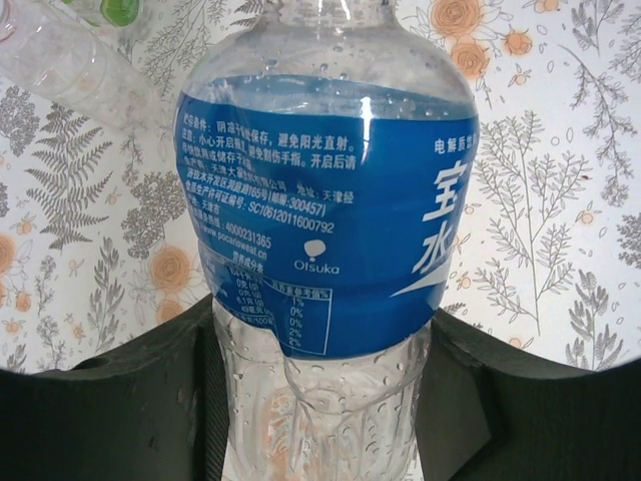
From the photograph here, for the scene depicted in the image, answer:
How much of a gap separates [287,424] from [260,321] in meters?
0.030

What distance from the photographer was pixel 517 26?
0.309m

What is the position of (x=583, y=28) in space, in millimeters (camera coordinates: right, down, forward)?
(205, -164, 299)

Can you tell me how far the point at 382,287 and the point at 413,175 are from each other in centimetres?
2.1

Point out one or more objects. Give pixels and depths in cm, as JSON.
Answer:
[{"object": "flowered table", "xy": [561, 200], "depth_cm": 29.2}, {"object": "blue label", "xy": [326, 230], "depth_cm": 6.4}]

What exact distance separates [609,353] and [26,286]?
0.508 metres

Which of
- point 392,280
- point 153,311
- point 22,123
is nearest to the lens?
point 392,280

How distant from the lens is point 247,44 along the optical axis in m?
0.068

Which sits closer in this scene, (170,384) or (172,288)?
(170,384)

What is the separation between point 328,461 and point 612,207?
0.976 feet

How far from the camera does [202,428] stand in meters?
0.100

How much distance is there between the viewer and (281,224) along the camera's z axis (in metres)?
0.066

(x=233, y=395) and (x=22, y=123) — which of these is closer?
(x=233, y=395)

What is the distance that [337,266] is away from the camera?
0.217 feet

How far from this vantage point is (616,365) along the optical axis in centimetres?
28.4

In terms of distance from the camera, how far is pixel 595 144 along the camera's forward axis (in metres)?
0.291

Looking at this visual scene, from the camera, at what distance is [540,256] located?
0.959 feet

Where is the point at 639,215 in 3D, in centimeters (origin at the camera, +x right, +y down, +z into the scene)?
(23.4, -1.8, 28.1)
